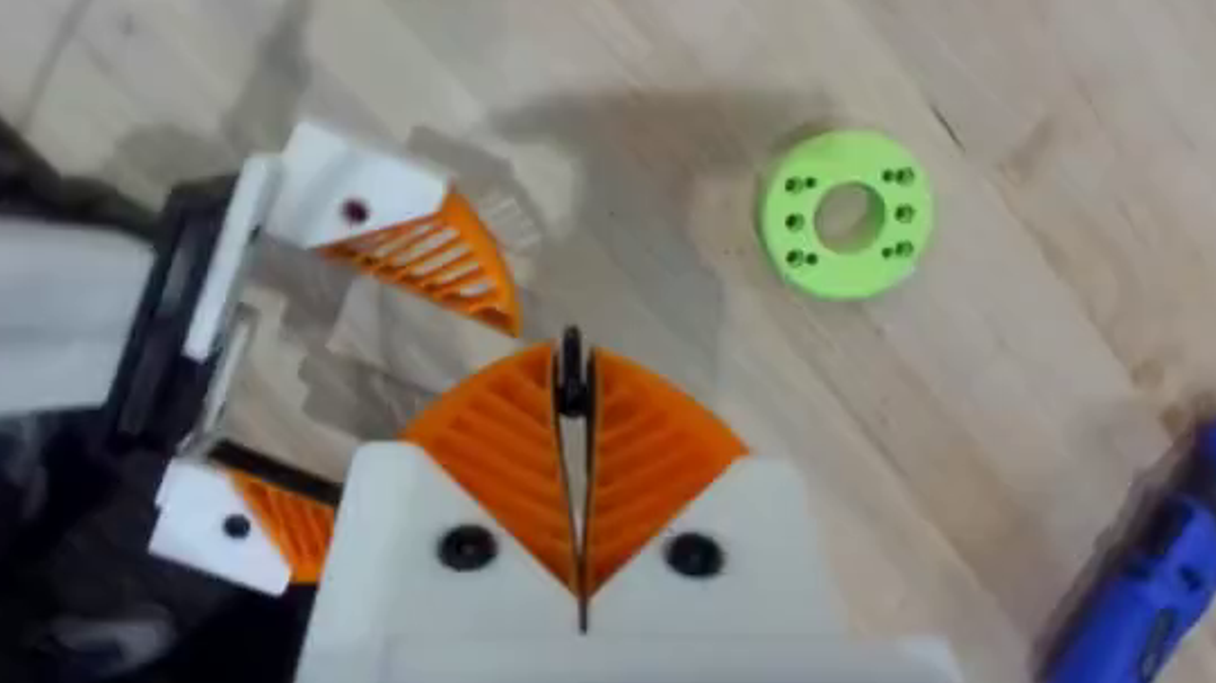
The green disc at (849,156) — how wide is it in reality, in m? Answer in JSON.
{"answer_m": 0.090}

